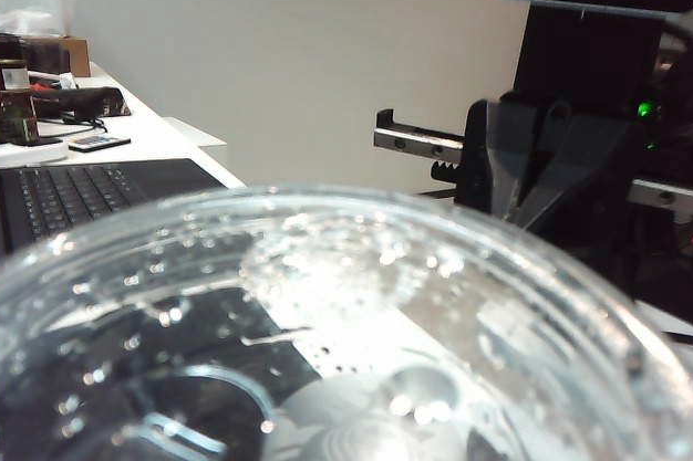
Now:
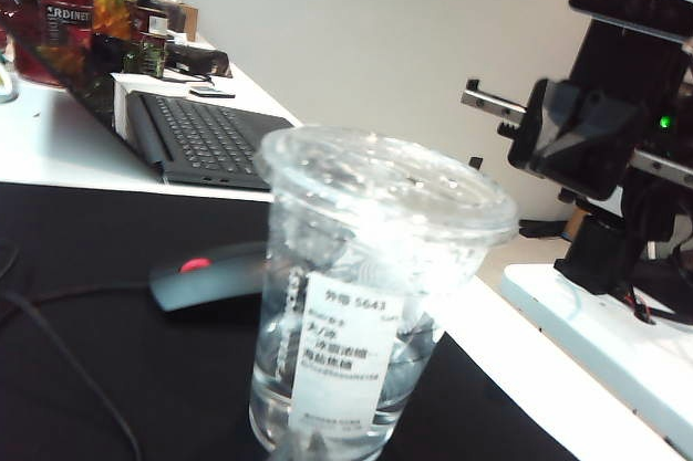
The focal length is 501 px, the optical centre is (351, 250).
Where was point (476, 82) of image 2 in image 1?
[389, 112]
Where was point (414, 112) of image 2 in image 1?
[350, 102]
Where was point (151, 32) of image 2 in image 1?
[8, 89]
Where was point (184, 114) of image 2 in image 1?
[53, 188]
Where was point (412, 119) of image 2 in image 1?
[349, 110]
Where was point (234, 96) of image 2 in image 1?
[129, 141]
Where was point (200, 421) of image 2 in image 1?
out of view
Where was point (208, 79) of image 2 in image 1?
[99, 123]
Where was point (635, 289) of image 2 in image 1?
[638, 301]
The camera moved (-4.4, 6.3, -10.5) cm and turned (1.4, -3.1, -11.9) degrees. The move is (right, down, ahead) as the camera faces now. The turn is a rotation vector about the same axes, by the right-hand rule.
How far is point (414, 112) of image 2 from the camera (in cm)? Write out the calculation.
Match in image 1: (350, 102)
Lens distortion: small
Without the rotation = (350, 102) rotated by (-1.4, 3.1, 11.9) degrees = (406, 120)
Disparity in x = 406 - 414 = -8 px, too small to triangulate
Estimated depth ≈ 201.3 cm
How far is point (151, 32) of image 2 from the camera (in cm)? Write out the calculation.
Match in image 1: (8, 89)
Lens distortion: small
Without the rotation = (8, 89) rotated by (-1.4, 3.1, 11.9) degrees = (86, 46)
Disparity in x = 86 - 151 = -65 px
Pixels from centre = 86 - 351 = -265 px
Depth = (focal length · move right - pixels from centre · move ahead) / disparity = (501 · (-4.4) - (-265) · (-10.5)) / (-65) = (-2204.4 - 2782.5) / (-65) = -4986.9 / (-65) = 76.7 cm
